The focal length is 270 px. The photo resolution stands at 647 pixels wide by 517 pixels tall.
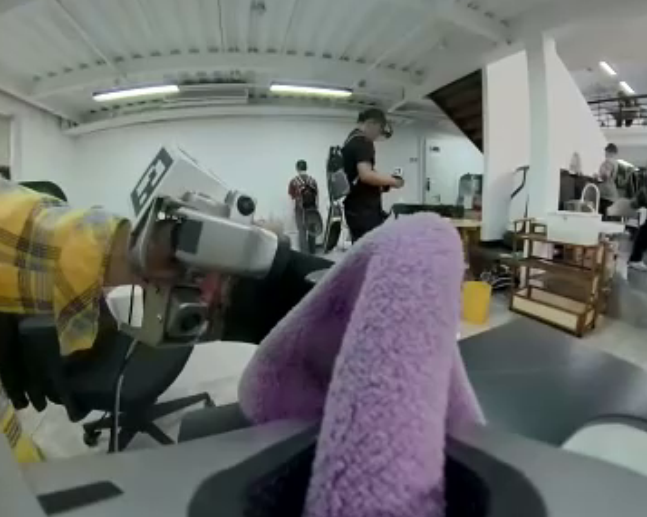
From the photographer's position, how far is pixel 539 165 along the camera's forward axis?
200.6 cm

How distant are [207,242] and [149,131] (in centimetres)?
564.5

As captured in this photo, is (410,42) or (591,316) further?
(410,42)

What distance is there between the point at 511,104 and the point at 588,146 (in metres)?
2.184

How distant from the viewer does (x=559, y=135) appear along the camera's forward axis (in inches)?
76.49

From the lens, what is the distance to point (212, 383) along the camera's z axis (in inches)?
54.72

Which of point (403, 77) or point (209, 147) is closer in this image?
point (403, 77)

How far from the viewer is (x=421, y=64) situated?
3.351 m

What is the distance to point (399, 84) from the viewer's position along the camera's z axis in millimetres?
3717

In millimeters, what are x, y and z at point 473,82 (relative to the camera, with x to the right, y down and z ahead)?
(2049, -2582, 3187)

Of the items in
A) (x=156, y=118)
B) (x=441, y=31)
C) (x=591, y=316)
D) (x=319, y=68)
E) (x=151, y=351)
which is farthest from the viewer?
(x=156, y=118)

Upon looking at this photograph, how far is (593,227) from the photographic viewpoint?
1.284 meters

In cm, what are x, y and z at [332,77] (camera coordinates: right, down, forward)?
(5.5, -259.4, 356.6)

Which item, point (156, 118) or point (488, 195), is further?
point (156, 118)

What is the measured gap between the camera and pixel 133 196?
217 mm

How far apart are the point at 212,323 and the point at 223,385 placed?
1402 millimetres

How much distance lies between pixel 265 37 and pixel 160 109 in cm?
244.6

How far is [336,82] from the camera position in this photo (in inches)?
147.55

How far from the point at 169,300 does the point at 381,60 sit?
12.970 ft

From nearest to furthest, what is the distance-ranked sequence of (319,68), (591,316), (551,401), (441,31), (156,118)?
(551,401) → (591,316) → (441,31) → (319,68) → (156,118)

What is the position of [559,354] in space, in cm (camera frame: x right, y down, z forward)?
(28.8, 11.9, 25.0)

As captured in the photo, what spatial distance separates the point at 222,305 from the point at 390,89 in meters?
5.045

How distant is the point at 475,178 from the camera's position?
396.8cm
